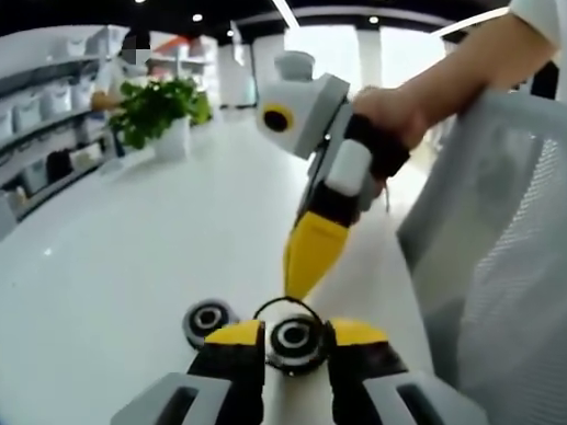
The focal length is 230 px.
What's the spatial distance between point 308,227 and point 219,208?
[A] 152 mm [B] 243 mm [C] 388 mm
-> B
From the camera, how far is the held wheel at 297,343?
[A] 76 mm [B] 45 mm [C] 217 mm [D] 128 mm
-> D
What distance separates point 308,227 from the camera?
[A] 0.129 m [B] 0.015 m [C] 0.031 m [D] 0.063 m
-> A
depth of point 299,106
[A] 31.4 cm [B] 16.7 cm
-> B
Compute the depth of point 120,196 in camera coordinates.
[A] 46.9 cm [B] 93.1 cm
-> A
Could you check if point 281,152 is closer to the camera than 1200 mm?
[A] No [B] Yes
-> B
